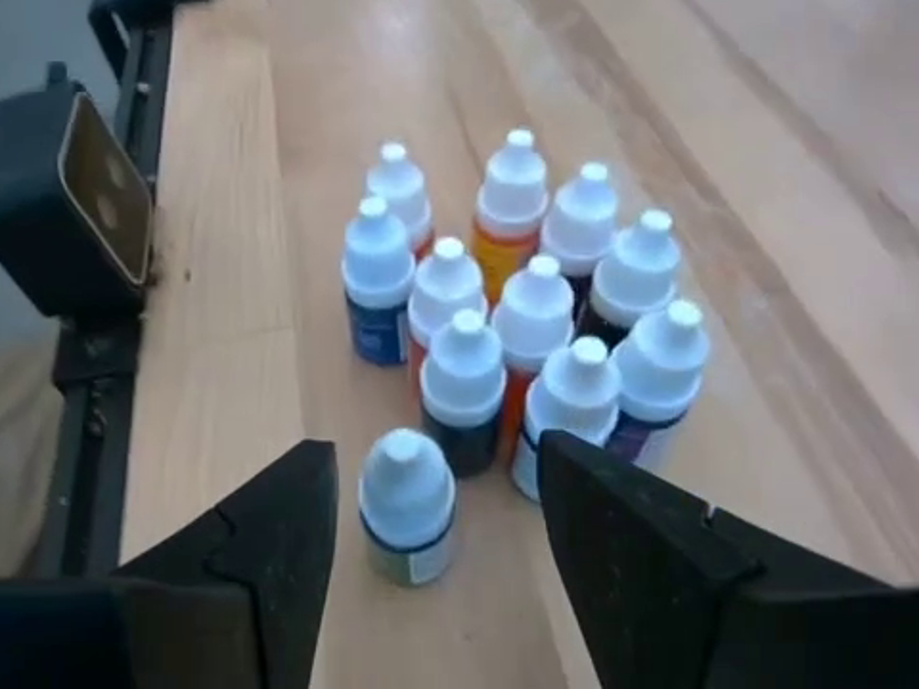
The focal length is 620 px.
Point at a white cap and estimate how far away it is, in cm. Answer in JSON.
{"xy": [404, 471], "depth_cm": 10.4}
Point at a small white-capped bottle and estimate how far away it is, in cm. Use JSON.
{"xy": [575, 389], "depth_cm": 11.3}
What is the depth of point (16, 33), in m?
2.011
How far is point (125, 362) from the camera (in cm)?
17.5
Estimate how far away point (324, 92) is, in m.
0.248
